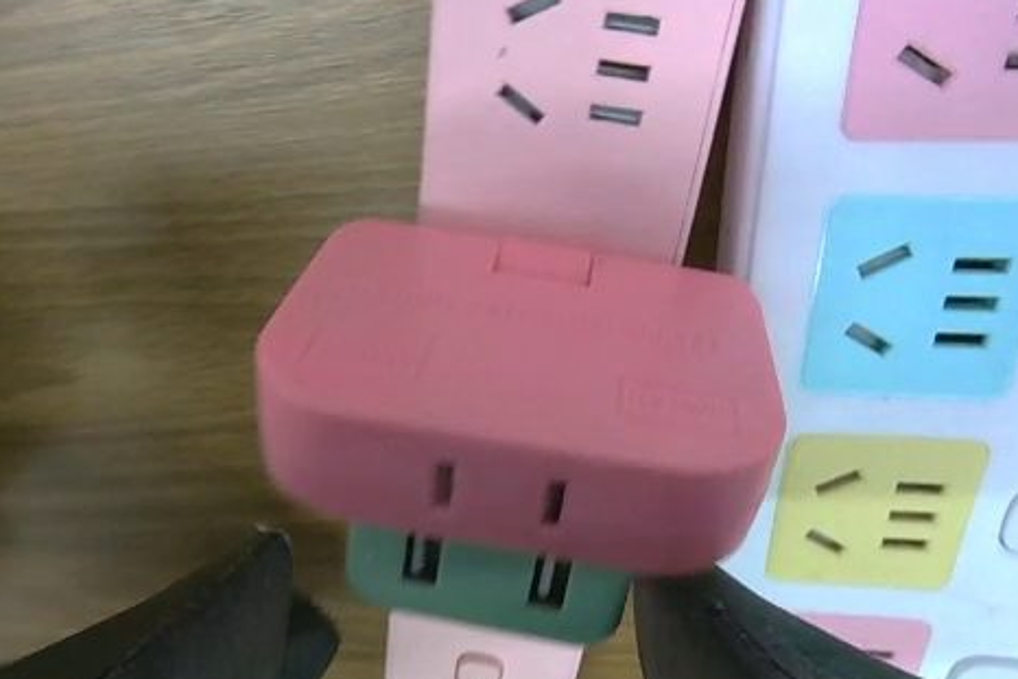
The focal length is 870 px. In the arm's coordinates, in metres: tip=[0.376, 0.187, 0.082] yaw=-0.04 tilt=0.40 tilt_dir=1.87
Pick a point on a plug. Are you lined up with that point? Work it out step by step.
Plug: pixel (492, 586)
Going straight down, the gripper lands at: (498, 417)
Error right in the image ≈ 0.009 m
Error up in the image ≈ 0.013 m, ignoring height (the point only appears below the landing spot because of the viewpoint)
Image right, in the arm's axes = (cos(yaw), sin(yaw)) = (cos(-0.04), sin(-0.04)) = (0.999, -0.040)
Image up, in the arm's axes = (-sin(yaw), cos(yaw)) = (0.040, 0.999)
Move = error right × image right + error up × image up = 0.009 × (0.999, -0.040) + 0.013 × (0.040, 0.999) = (0.010, 0.013) m
Target = tip + move = (0.376, 0.187) + (0.010, 0.013) = (0.386, 0.200) m
Distance to move = √(0.010² + 0.013²) = 0.016 m
Lined up (within 0.02 m)? 0.016 < 0.02, so yes
